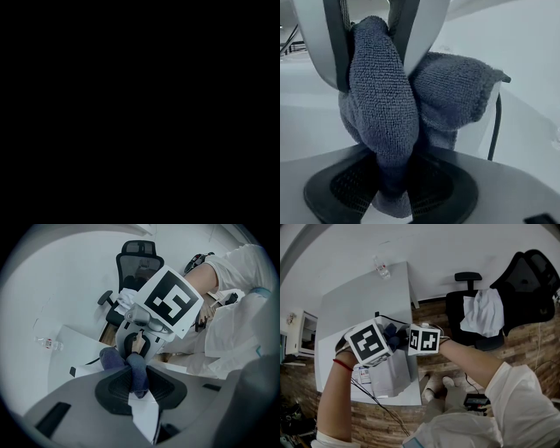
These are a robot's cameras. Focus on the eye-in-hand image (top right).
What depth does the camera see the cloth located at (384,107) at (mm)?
About 61 millimetres.
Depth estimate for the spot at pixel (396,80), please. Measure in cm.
About 6.1 centimetres.
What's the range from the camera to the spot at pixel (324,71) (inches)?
About 2.6 inches.
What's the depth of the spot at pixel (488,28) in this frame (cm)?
About 87.8 centimetres.
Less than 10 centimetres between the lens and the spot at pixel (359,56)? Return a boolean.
True
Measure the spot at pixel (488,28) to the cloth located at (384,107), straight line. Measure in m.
About 1.203 metres.
